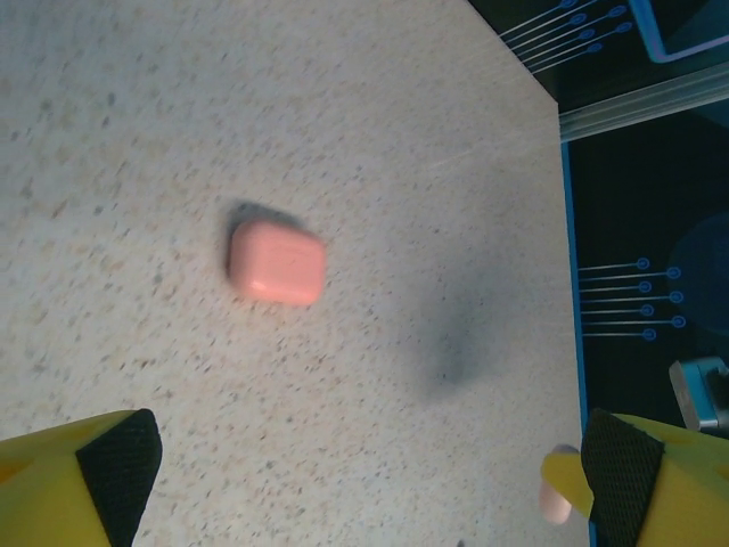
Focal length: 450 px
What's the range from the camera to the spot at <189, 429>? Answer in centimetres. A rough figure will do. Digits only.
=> 21
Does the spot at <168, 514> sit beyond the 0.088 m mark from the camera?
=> Yep
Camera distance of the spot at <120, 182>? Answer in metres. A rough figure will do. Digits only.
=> 0.20
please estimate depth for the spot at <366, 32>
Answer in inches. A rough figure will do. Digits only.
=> 14
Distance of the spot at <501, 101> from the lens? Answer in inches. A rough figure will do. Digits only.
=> 22
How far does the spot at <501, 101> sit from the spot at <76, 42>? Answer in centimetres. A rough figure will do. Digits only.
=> 48
